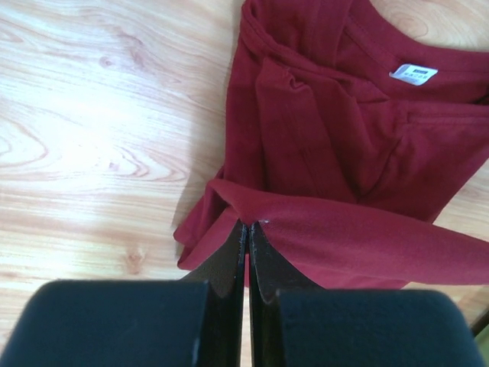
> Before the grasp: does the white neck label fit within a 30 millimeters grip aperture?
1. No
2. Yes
2.
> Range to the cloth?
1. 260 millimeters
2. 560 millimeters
1.
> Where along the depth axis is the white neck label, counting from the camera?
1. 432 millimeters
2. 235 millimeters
2.
